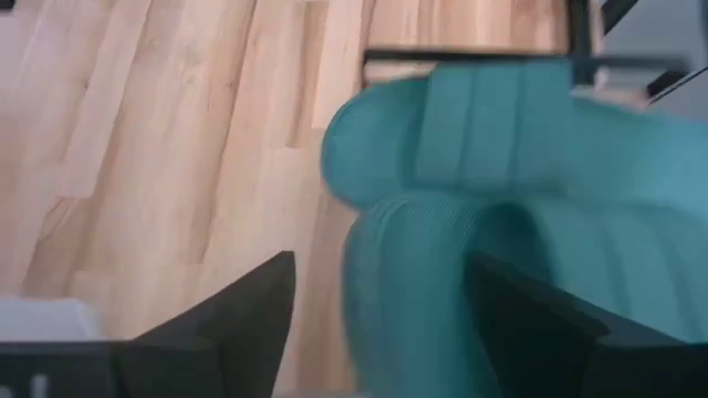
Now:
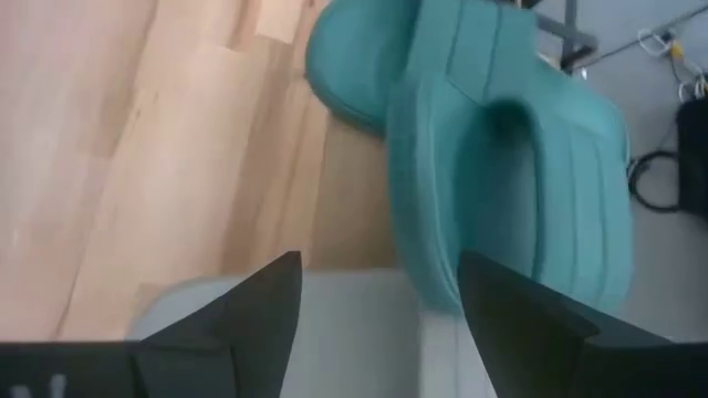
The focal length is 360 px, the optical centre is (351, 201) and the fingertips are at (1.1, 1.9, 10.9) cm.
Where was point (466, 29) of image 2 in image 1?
[481, 107]
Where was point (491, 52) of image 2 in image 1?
[515, 129]
